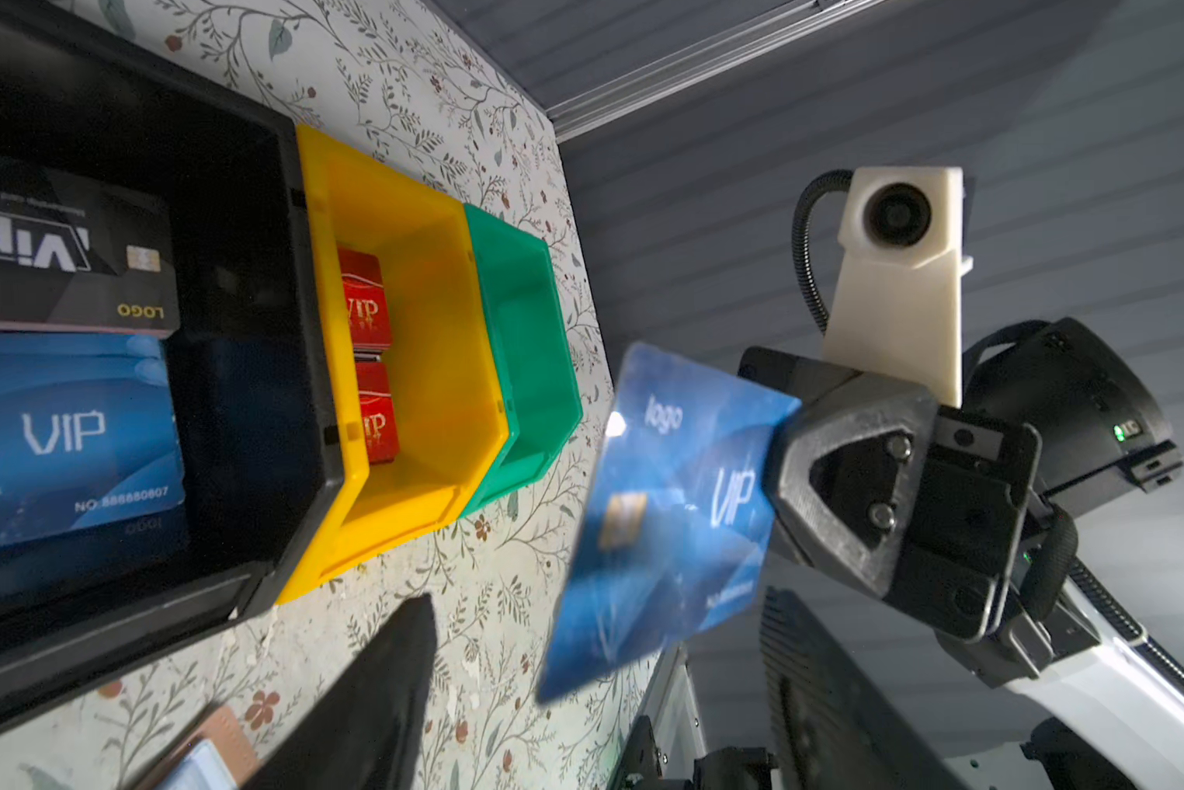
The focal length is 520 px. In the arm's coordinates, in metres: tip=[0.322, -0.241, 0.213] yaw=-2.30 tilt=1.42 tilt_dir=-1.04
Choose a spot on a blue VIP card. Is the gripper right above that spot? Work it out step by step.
Blue VIP card: pixel (664, 520)
Where the gripper would land: (591, 627)
Offset right in the image ≈ -0.004 m
Offset up in the image ≈ 0.014 m
Image right, in the arm's axes = (cos(yaw), sin(yaw)) = (cos(-2.30), sin(-2.30)) = (-0.666, -0.746)
Image up, in the arm's axes = (-sin(yaw), cos(yaw)) = (0.746, -0.666)
Move = offset right * image right + offset up * image up = -0.004 * (-0.666, -0.746) + 0.014 * (0.746, -0.666) = (0.013, -0.006) m
Goal = tip + move = (0.322, -0.241) + (0.013, -0.006) = (0.335, -0.247) m
Distance to move = sqrt(0.013^2 + (-0.006)^2) = 0.014 m
Lined up (within 0.02 m)? 0.014 < 0.02, so yes
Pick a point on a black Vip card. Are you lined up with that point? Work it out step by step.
Black Vip card: pixel (12, 263)
Where the gripper would land: (591, 627)
Offset right in the image ≈ -0.074 m
Offset up in the image ≈ 0.103 m
Image right, in the arm's axes = (cos(yaw), sin(yaw)) = (cos(-2.30), sin(-2.30)) = (-0.666, -0.746)
Image up, in the arm's axes = (-sin(yaw), cos(yaw)) = (0.746, -0.666)
Move = offset right * image right + offset up * image up = -0.074 * (-0.666, -0.746) + 0.103 * (0.746, -0.666) = (0.126, -0.013) m
Goal = tip + move = (0.322, -0.241) + (0.126, -0.013) = (0.448, -0.254) m
Distance to move = sqrt(0.126^2 + (-0.013)^2) = 0.127 m
Lined up (within 0.02 m)? 0.127 >= 0.02, so no
